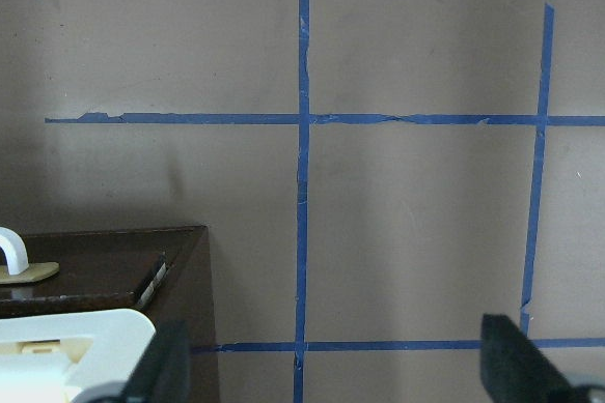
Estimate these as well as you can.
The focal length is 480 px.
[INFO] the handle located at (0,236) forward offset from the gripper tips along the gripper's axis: 197mm.
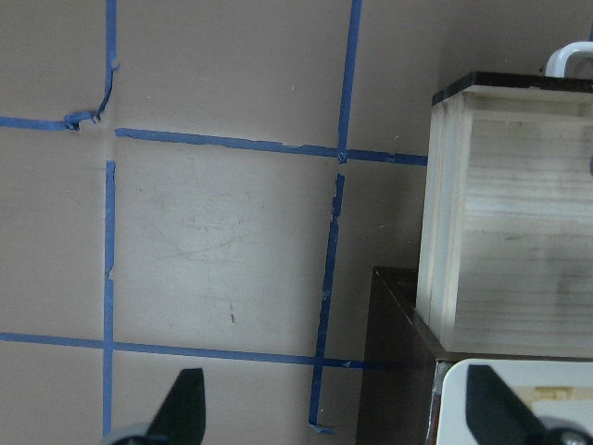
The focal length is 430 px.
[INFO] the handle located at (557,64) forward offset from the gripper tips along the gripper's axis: 232mm.
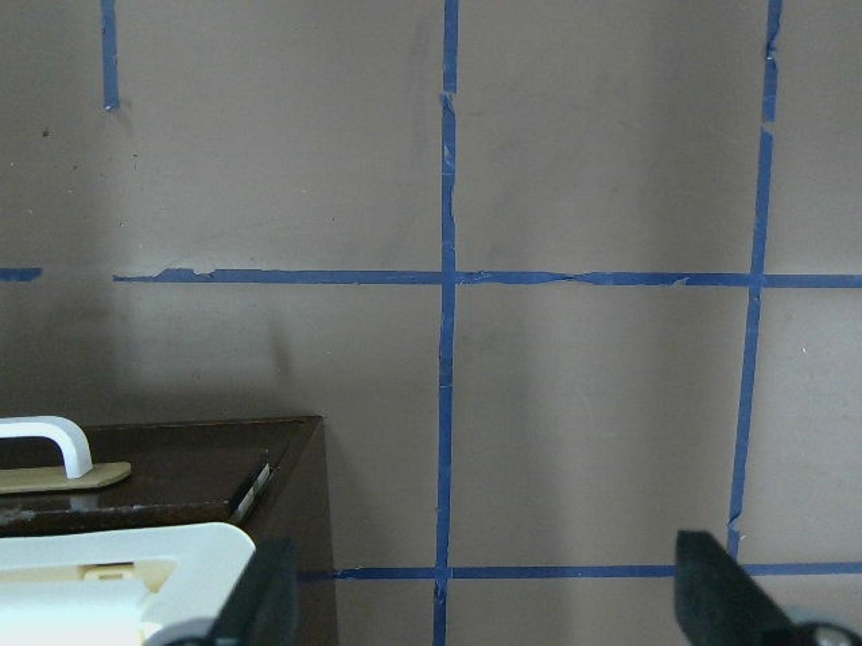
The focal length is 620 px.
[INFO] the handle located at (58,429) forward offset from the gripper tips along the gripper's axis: 200mm.
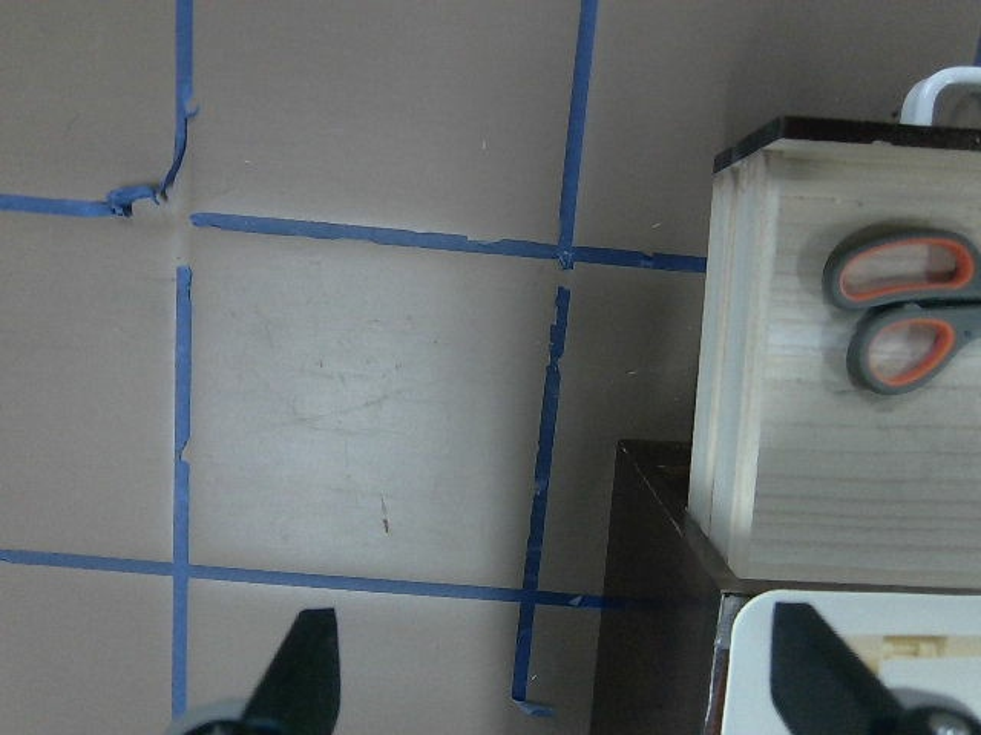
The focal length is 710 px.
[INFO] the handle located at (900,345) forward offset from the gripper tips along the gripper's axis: 191mm.
